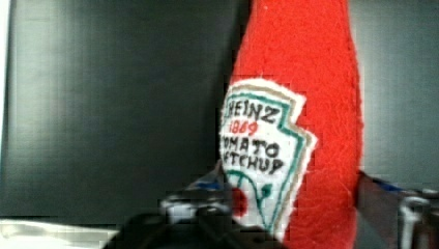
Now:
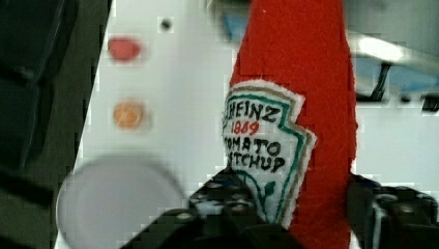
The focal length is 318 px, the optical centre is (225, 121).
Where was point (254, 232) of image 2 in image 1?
on the gripper
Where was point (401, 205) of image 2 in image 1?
on the gripper
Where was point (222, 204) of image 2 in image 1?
on the gripper
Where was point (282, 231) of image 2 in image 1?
on the gripper
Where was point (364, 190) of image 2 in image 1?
on the gripper
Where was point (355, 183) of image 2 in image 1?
on the gripper
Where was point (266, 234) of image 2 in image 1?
on the gripper
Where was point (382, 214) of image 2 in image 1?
on the gripper
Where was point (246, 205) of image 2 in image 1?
on the gripper
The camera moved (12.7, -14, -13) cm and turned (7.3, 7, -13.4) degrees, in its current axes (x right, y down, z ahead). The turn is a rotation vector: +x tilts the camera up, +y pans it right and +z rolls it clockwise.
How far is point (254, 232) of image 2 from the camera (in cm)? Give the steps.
Same point in image 1: it moves with the camera, so can't triangulate
Estimated depth ≈ 8.7 cm
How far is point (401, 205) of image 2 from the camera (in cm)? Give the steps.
Same point in image 1: it moves with the camera, so can't triangulate
Estimated depth ≈ 11.5 cm
